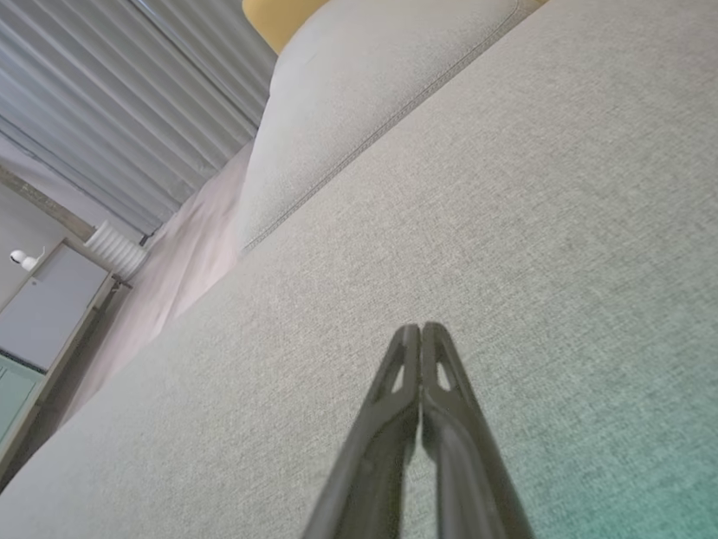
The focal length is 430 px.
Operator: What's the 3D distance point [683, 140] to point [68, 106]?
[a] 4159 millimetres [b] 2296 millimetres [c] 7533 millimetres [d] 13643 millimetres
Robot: [a]
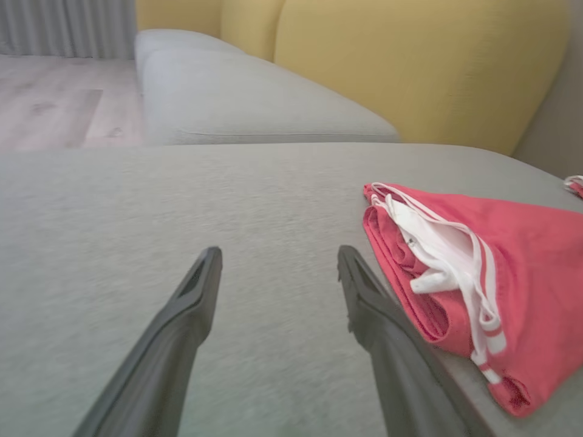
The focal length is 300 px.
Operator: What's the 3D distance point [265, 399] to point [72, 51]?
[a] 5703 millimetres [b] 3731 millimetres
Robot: [b]
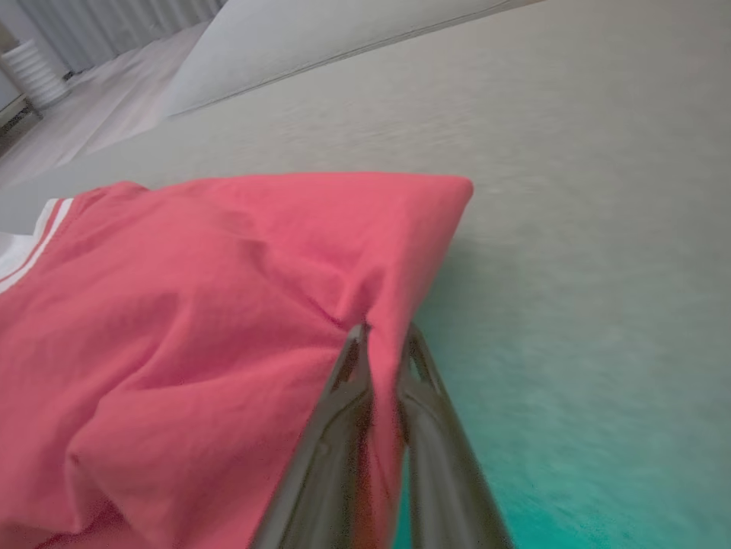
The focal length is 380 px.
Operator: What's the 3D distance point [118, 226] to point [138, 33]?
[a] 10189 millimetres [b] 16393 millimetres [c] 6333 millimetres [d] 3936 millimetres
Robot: [d]
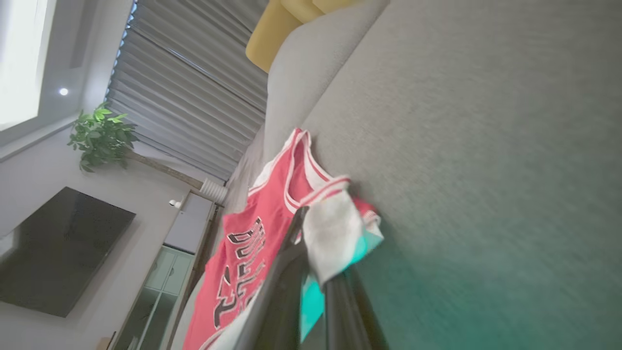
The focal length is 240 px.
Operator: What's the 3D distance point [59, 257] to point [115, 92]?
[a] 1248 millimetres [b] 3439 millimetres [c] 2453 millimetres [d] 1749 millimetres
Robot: [c]
